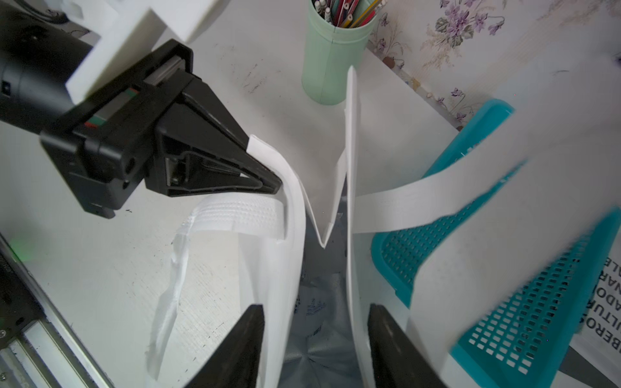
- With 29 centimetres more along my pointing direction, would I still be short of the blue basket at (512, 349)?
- no
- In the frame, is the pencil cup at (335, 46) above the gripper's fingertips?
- yes
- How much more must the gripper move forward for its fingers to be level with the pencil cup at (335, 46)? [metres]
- 0.314 metres
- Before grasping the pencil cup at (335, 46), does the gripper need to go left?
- no
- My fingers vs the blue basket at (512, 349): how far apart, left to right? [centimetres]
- right 27.3 centimetres
